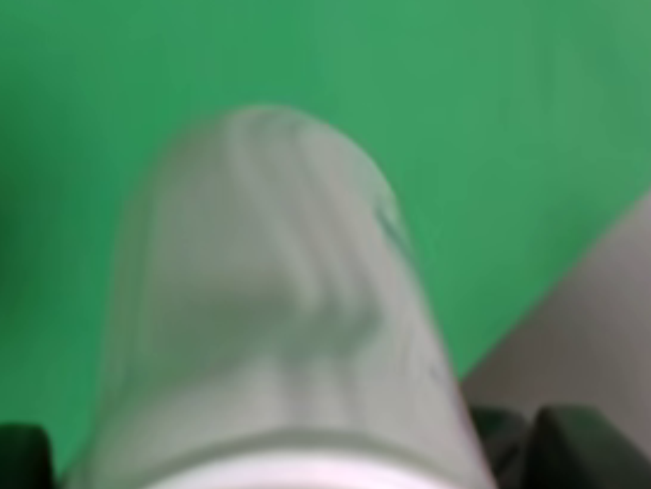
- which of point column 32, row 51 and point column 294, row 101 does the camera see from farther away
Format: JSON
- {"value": "point column 294, row 101"}
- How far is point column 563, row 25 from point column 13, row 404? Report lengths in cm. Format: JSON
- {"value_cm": 36.7}
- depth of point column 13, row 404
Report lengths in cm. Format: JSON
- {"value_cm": 43.4}
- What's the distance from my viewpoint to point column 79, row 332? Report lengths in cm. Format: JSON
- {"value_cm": 45.4}
